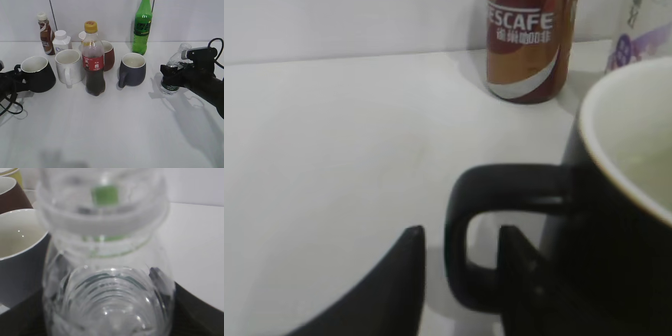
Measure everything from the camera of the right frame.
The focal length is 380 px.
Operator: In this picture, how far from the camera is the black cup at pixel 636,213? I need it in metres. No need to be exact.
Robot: ~0.07 m
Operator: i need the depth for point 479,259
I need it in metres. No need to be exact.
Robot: ~0.16 m
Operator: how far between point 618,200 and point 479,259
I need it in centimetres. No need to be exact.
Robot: ~9 cm
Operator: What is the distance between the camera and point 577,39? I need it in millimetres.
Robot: ~339 mm
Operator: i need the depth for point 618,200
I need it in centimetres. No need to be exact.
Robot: ~8 cm
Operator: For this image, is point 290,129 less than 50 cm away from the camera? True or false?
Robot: true
